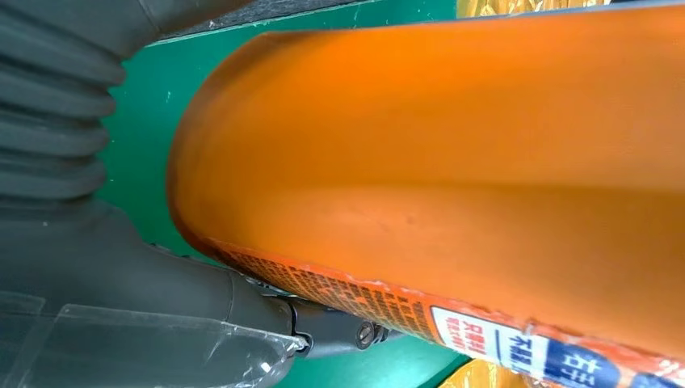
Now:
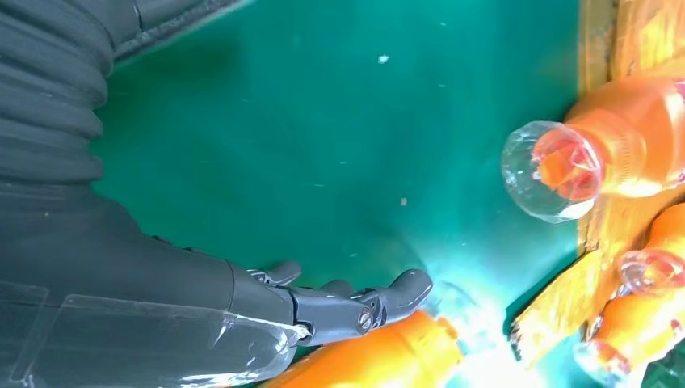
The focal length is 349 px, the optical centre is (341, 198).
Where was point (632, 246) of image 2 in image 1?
hidden
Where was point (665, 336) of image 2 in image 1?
out of view
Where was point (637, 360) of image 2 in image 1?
out of view
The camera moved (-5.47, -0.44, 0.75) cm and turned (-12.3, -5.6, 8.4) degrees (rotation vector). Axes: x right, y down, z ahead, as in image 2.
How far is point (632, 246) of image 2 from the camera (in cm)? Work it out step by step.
Same point in image 1: hidden, so can't triangulate
Depth ≈ 42.7 cm
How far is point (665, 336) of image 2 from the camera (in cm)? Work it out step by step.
Same point in image 1: out of view, so can't triangulate
Depth ≈ 43.4 cm
